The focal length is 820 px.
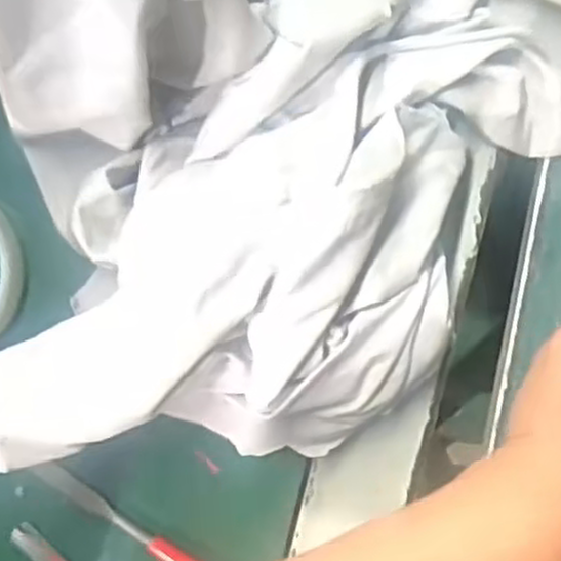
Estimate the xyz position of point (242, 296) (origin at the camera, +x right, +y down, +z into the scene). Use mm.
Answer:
(-13, 6, 297)

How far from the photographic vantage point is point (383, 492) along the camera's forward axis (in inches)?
14.32

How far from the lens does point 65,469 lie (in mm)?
381

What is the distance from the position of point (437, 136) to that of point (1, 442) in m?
0.206

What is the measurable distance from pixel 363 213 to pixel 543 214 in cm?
11.9

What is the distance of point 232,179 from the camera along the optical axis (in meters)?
0.335

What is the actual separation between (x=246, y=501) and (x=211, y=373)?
82mm

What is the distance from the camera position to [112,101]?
31.7 centimetres

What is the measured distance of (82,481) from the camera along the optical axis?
0.383 metres

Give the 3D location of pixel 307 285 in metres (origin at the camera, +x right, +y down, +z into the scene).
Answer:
(0.010, 0.002, 0.288)

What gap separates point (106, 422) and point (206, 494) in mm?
82

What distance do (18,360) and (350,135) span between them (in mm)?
154

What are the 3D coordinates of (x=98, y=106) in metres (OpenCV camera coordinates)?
(-0.065, -0.064, 0.321)

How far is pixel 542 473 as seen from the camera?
0.808ft

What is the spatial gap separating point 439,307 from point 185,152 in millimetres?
124

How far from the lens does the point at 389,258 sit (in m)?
0.312

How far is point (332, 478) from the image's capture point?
14.43 inches

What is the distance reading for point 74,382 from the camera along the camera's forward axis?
0.322 meters
